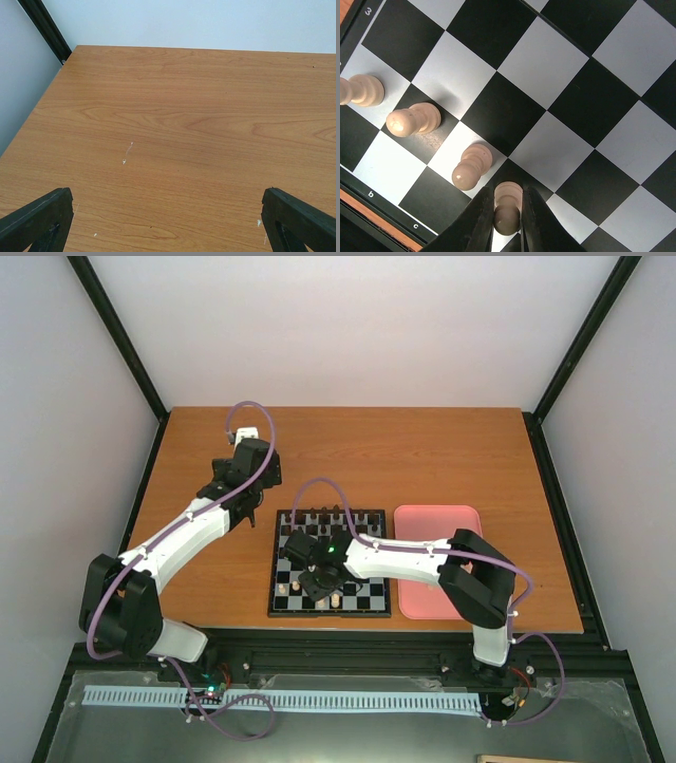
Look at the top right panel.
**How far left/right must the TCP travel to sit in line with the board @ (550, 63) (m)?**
0.019 m to the right

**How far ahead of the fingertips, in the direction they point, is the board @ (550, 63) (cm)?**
~3.1 cm

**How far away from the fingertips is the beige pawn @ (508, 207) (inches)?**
~0.4 in

